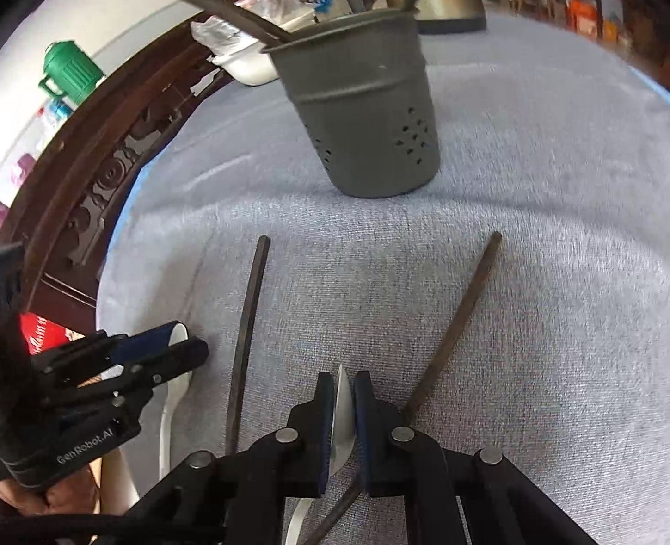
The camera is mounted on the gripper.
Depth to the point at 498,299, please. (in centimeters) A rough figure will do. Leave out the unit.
12
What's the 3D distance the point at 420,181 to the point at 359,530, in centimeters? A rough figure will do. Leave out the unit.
18
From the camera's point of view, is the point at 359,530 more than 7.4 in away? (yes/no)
No.
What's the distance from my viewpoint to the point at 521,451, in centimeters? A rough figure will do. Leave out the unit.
8
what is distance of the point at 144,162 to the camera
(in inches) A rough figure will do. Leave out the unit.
16
